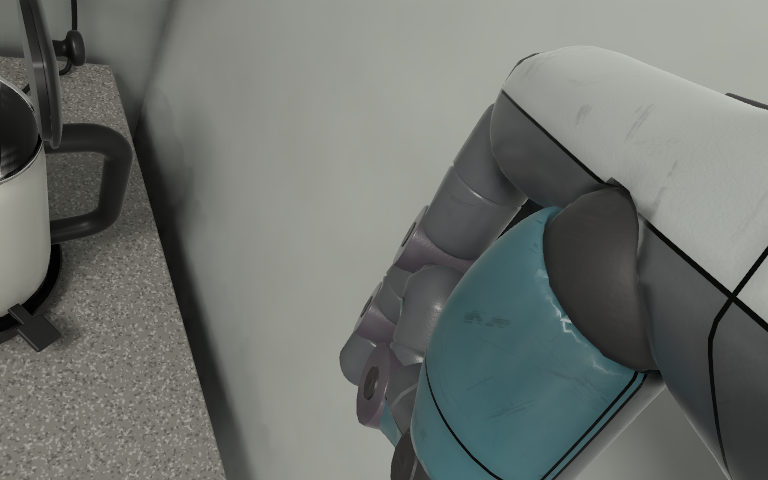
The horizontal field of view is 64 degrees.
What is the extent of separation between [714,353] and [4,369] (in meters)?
0.633

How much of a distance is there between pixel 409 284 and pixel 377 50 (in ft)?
1.066

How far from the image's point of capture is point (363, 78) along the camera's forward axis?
473 mm

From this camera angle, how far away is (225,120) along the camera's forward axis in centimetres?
68.5

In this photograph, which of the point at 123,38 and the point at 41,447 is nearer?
the point at 41,447

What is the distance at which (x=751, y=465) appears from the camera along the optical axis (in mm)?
73

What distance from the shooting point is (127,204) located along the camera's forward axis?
715mm

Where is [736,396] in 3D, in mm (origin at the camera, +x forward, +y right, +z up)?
(72, 41, -18)

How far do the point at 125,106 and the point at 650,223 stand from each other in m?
0.943

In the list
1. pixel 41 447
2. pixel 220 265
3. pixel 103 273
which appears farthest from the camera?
pixel 220 265

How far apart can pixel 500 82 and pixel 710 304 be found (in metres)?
0.309

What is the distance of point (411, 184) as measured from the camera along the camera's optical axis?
17.26 inches

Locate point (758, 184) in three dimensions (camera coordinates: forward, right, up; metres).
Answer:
(0.077, 0.047, 0.007)

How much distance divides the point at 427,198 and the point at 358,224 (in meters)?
0.087

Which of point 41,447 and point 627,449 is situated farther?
point 41,447

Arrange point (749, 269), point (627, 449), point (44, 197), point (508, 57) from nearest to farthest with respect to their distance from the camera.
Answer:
point (749, 269)
point (627, 449)
point (508, 57)
point (44, 197)

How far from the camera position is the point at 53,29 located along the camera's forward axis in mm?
753

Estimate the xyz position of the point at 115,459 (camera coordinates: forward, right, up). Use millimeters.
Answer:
(568, -247, -202)

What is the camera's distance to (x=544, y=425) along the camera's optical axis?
0.100 metres

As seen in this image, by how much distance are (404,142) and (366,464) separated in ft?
0.884

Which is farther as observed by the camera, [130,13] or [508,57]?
[130,13]

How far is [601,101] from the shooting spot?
11.0 cm

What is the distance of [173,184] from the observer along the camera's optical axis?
841 millimetres
